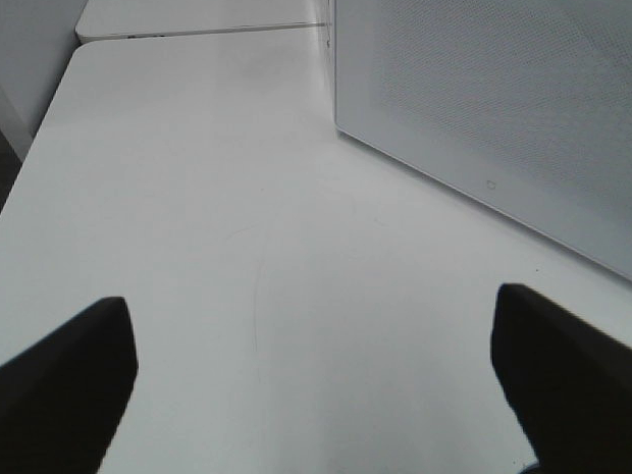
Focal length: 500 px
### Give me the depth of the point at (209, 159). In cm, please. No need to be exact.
roughly 54 cm

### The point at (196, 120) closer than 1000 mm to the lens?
yes

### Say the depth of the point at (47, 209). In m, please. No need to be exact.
roughly 0.50 m

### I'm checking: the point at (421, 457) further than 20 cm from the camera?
yes

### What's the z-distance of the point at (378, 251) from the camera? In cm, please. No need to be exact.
roughly 45 cm

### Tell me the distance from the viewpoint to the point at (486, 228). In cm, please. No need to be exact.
roughly 46 cm

